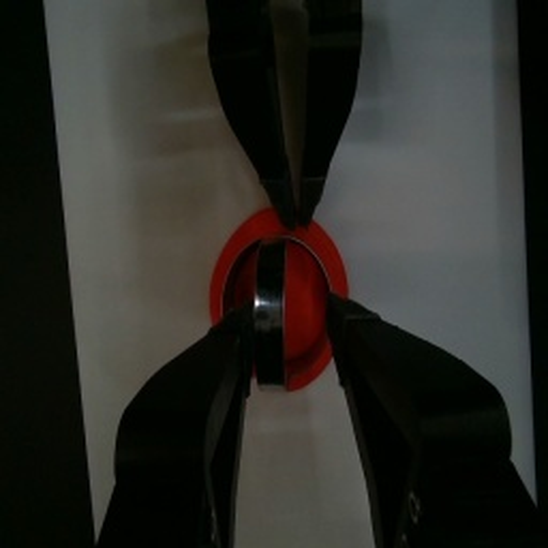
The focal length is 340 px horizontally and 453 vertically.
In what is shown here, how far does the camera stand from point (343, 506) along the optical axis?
0.639 ft

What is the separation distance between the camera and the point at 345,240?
18.6cm

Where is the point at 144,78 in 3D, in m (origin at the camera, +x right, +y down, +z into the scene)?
(-0.074, -0.084, 0.191)

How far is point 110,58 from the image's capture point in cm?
19.2

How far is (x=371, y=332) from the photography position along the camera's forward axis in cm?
10.4

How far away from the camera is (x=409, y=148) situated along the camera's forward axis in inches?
7.10

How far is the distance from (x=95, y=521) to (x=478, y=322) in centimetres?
24.6

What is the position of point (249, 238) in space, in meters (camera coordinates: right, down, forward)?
(-0.013, -0.014, 0.174)

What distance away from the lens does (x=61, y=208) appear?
19.9 centimetres

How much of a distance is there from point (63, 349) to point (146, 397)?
0.158 m

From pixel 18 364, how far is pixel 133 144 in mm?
126

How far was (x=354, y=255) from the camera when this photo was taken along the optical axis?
18.6 cm

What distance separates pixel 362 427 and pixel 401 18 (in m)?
0.160

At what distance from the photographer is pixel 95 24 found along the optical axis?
191 mm

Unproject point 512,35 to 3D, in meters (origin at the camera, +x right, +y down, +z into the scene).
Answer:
(0.124, -0.093, 0.173)

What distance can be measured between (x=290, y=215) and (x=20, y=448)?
20.2cm

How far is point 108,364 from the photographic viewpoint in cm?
19.9

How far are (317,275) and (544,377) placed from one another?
13.3cm
